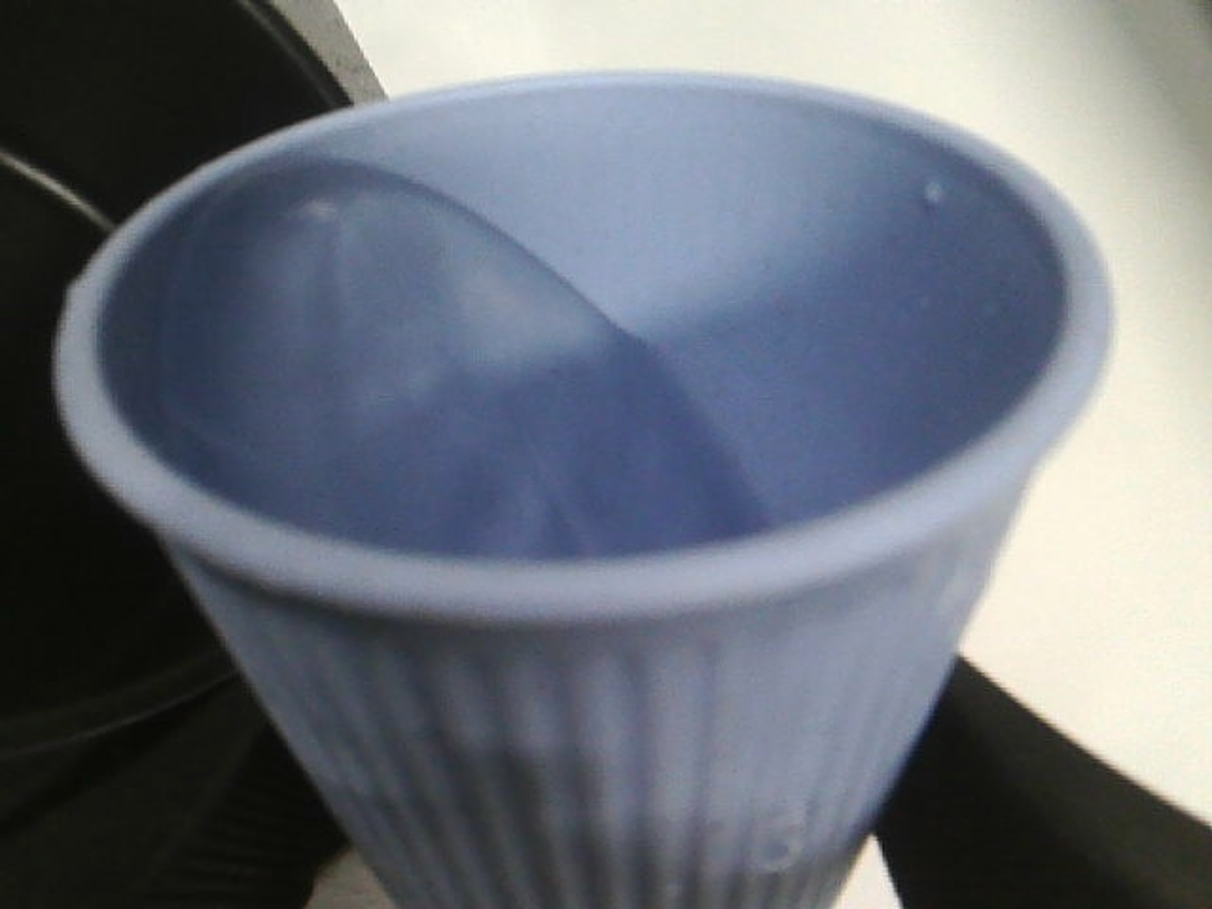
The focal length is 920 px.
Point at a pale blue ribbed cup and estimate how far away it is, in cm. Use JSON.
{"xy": [637, 724], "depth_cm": 6.1}
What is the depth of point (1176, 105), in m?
0.30
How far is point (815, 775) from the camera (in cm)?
7.4
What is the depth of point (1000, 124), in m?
0.33
